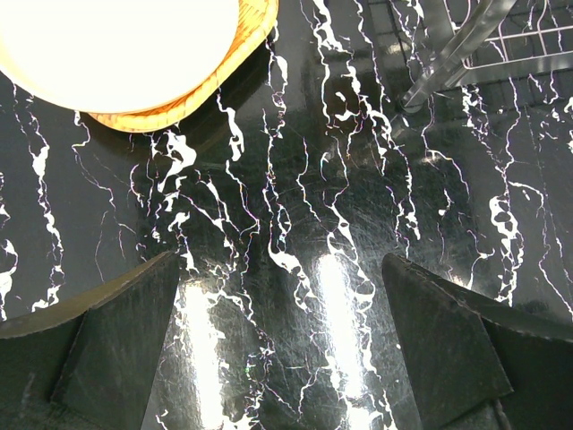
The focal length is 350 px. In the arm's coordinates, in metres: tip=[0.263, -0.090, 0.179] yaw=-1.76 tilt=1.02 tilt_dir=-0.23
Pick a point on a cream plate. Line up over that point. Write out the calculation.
Cream plate: pixel (90, 55)
Where the gripper would land: (270, 268)
Gap right in the image ≈ -0.152 m
Gap up in the image ≈ 0.170 m
Image right, in the arm's axes = (cos(yaw), sin(yaw)) = (cos(-1.76), sin(-1.76)) = (-0.188, -0.982)
Image up, in the arm's axes = (-sin(yaw), cos(yaw)) = (0.982, -0.188)
Move = gap right × image right + gap up × image up = -0.152 × (-0.188, -0.982) + 0.170 × (0.982, -0.188) = (0.196, 0.117) m
Target = tip + move = (0.263, -0.090) + (0.196, 0.117) = (0.459, 0.027) m
Length of the move = √(0.196² + 0.117²) = 0.228 m
Lined up before the move (within 0.02 m)? 0.228 ≥ 0.02, so no
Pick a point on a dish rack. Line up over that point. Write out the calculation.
Dish rack: pixel (534, 27)
Where the gripper would land: (270, 268)
Gap right in the image ≈ 0.276 m
Gap up in the image ≈ 0.259 m
Image right, in the arm's axes = (cos(yaw), sin(yaw)) = (cos(-1.76), sin(-1.76)) = (-0.188, -0.982)
Image up, in the arm's axes = (-sin(yaw), cos(yaw)) = (0.982, -0.188)
Move = gap right × image right + gap up × image up = 0.276 × (-0.188, -0.982) + 0.259 × (0.982, -0.188) = (0.202, -0.320) m
Target = tip + move = (0.263, -0.090) + (0.202, -0.320) = (0.465, -0.410) m
Length of the move = √(0.202² + (-0.320)²) = 0.378 m
Lined up before the move (within 0.02 m)? 0.378 ≥ 0.02, so no
